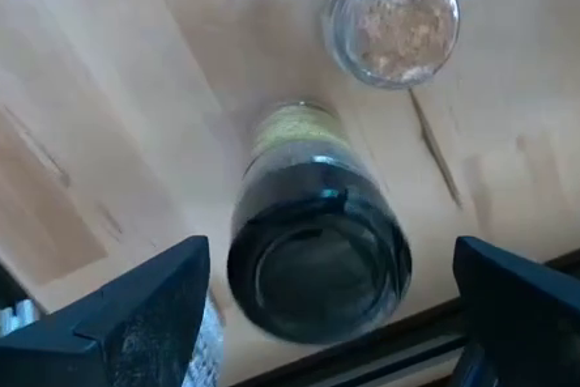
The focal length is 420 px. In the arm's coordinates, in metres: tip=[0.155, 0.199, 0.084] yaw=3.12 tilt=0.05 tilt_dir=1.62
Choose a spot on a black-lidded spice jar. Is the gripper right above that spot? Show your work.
Black-lidded spice jar: pixel (319, 264)
Going straight down, the gripper lands at: (334, 251)
Offset right in the picture ≈ -0.005 m
Offset up in the picture ≈ 0.004 m
Picture right, in the arm's axes = (cos(yaw), sin(yaw)) = (cos(3.12), sin(3.12)) = (-1.000, 0.022)
Picture up, in the arm's axes = (-sin(yaw), cos(yaw)) = (-0.022, -1.000)
Move = offset right × picture right + offset up × picture up = -0.005 × (-1.000, 0.022) + 0.004 × (-0.022, -1.000) = (0.005, -0.004) m
Goal = tip + move = (0.155, 0.199) + (0.005, -0.004) = (0.160, 0.195) m
Distance to move = √(0.005² + (-0.004)²) = 0.006 m
Lined up (within 0.02 m)? 0.006 < 0.02, so yes
